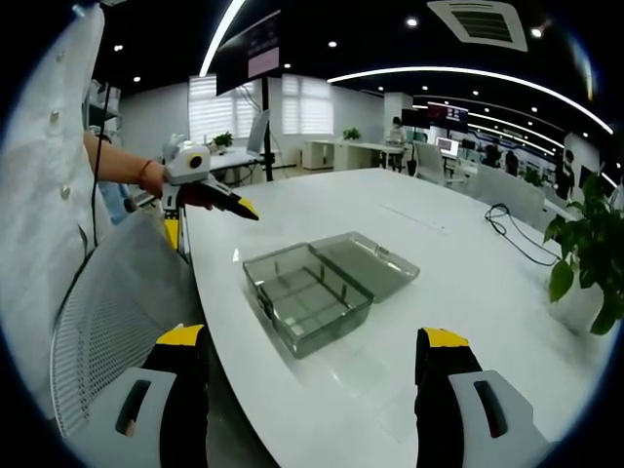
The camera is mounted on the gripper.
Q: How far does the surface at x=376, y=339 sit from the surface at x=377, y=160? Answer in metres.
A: 4.55m.
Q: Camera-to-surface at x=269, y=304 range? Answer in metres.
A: 0.23m.
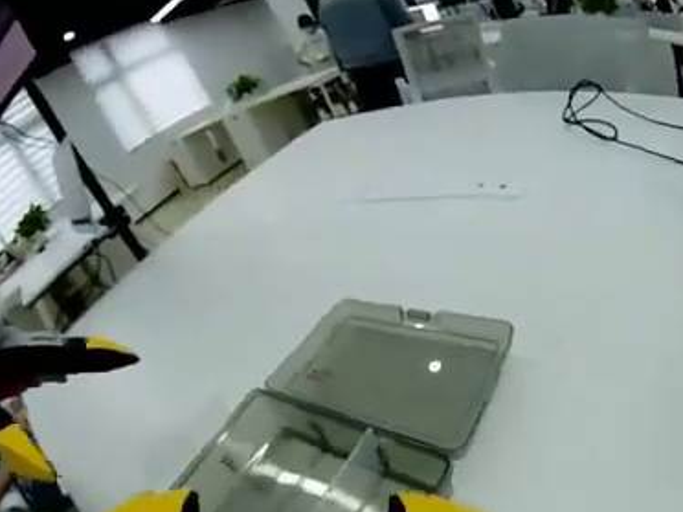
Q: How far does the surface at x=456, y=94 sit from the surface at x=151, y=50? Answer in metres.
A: 4.74m.
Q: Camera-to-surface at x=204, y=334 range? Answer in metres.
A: 0.45m.
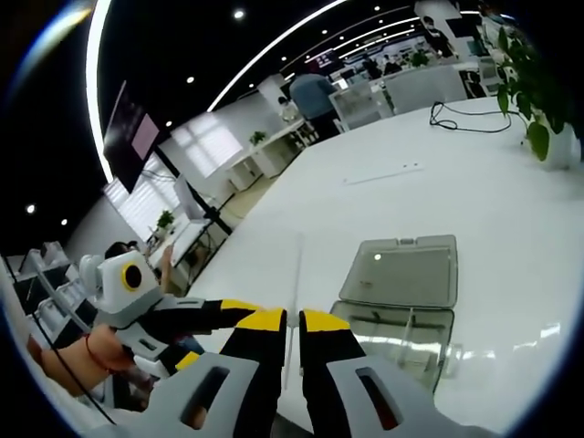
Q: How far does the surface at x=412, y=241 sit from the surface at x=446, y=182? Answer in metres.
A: 0.20m.
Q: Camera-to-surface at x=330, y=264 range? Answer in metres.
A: 0.37m.
